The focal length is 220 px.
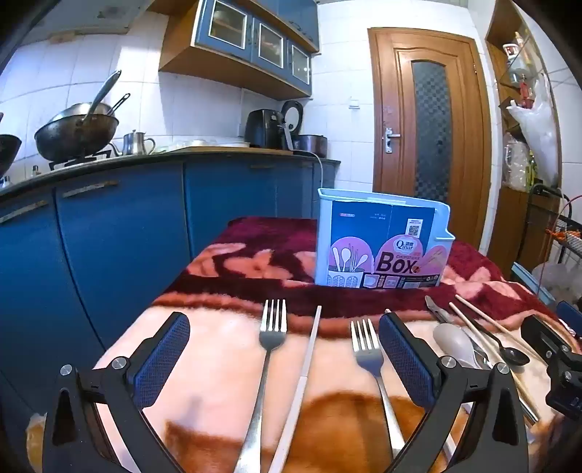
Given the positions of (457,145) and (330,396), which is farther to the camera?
(457,145)

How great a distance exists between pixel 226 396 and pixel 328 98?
1812mm

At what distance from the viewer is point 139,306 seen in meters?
0.528

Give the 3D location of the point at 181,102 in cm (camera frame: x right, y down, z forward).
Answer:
(-56.3, -78.8, 92.6)

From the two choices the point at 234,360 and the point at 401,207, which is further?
the point at 401,207

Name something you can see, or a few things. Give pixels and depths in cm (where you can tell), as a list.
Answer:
- wok (76,131)
- blanket-covered table (226,364): 15.5 cm
- white chopstick (300,389): 13.2 cm
- pale blue utensil box (382,239): 23.3 cm

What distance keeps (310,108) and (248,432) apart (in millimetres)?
1851

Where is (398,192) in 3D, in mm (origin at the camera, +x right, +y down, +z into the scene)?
(765, -386, 1361)

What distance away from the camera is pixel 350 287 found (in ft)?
0.874

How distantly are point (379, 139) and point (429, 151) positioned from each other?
36.2 cm

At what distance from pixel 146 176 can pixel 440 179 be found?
1580 mm

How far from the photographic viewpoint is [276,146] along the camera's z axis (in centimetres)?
120.0

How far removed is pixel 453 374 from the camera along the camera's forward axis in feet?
0.169

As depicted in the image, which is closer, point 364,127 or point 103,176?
point 103,176

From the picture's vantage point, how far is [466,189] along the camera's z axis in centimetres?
109.6

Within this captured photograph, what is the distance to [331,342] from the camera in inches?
7.08

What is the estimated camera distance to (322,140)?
138.6 centimetres

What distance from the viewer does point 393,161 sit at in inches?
51.45
